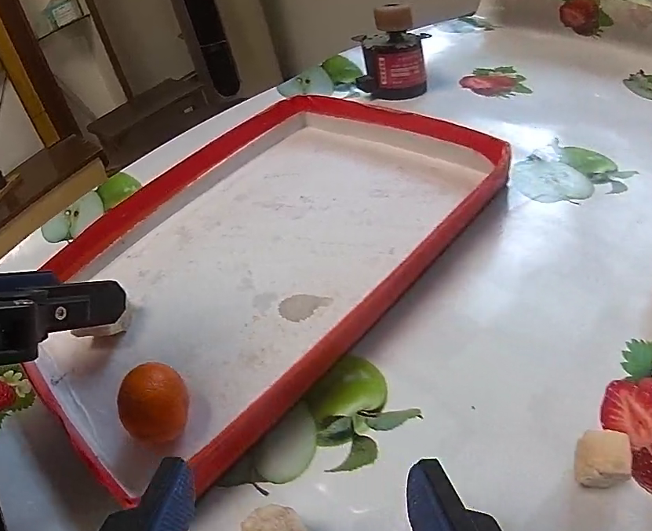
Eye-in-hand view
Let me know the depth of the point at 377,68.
Roughly 42.6 centimetres from the viewpoint.

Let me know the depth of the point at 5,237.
Roughly 147.9 centimetres from the viewpoint.

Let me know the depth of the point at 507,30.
Roughly 56.4 centimetres from the viewpoint.

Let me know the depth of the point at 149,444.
Roughly 19.3 centimetres from the viewpoint.

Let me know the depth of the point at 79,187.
Roughly 165.2 centimetres from the viewpoint.

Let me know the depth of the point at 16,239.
Roughly 152.1 centimetres from the viewpoint.

